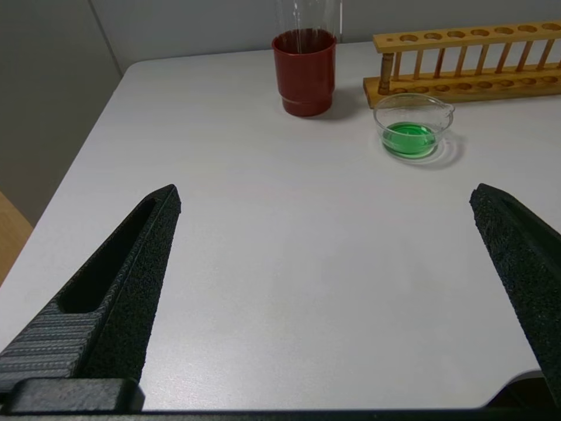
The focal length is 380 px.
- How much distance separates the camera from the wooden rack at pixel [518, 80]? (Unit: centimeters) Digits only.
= 50.1
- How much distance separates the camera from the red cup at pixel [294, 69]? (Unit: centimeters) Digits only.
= 46.2
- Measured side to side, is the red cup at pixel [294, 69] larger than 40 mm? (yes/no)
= yes
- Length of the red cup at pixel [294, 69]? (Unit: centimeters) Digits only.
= 11.1
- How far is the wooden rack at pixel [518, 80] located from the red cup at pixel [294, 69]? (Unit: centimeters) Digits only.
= 30.2
